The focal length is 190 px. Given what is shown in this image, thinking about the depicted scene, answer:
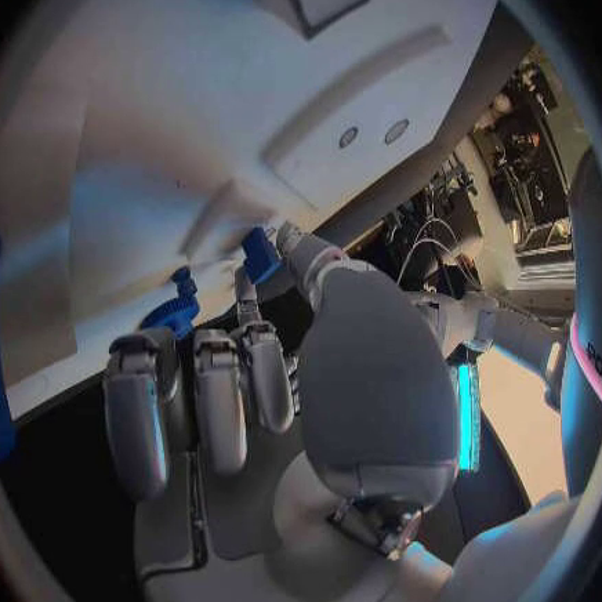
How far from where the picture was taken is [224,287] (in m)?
0.215

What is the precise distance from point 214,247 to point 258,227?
1.40 inches

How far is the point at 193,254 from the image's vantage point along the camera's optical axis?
0.101 m

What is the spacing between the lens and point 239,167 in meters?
0.074

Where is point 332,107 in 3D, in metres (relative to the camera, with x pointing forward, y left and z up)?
(0.068, -0.015, 0.070)

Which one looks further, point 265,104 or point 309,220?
point 309,220

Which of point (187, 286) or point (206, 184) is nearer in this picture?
point (206, 184)

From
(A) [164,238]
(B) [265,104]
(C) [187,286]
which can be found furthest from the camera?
(C) [187,286]

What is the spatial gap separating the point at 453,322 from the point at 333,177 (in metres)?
0.306

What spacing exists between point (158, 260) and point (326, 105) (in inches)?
4.23

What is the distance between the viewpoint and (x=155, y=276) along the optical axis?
0.097m

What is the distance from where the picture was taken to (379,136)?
0.105 meters

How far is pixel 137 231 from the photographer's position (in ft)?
0.195

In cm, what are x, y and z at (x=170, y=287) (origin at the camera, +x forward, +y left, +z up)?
(12.2, 10.0, 0.9)

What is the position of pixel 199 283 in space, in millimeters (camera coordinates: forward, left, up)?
(157, 93, 14)

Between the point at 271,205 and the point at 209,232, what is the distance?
4.4 cm

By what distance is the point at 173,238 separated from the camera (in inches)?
3.25

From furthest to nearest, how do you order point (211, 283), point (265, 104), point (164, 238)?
1. point (211, 283)
2. point (164, 238)
3. point (265, 104)

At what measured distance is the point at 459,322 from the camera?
27.5 centimetres

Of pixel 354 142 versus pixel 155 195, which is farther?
pixel 354 142

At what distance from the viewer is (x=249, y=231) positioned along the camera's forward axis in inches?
5.22

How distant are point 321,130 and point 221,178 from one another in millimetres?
50

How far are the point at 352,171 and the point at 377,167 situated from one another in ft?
0.141
